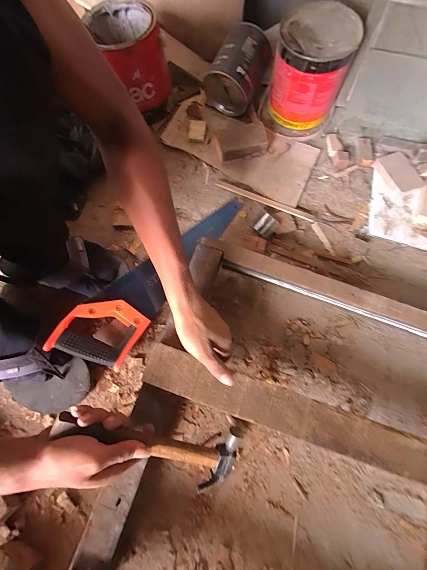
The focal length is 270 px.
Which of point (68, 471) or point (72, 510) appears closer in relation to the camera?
point (68, 471)

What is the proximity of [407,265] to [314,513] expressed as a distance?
468 millimetres

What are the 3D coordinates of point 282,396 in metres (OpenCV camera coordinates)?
(0.097, 0.157, 0.373)

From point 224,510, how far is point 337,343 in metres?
0.324

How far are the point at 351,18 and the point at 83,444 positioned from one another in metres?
0.820

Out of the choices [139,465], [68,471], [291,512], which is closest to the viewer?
[68,471]

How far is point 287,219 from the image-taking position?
546mm

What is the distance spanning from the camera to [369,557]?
0.389 m

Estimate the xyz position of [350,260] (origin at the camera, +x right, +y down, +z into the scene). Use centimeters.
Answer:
(26.9, -4.8, 52.5)

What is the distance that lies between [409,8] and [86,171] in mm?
686

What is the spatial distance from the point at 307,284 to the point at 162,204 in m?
0.262

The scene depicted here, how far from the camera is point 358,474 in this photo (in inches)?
16.61

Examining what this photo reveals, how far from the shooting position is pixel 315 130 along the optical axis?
63.9cm

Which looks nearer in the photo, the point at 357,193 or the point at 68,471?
the point at 68,471

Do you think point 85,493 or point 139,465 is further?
point 85,493

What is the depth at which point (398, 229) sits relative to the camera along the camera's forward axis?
540 mm

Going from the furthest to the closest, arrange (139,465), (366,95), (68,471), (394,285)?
(366,95) > (394,285) > (139,465) > (68,471)

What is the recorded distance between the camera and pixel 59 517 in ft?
1.328

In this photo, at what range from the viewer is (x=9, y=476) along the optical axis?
0.271 m

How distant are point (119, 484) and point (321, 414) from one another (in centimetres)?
28.9

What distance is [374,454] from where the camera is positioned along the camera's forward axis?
1.171 feet

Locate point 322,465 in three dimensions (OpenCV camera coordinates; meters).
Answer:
(0.175, 0.287, 0.424)

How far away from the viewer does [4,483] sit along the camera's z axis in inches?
10.61
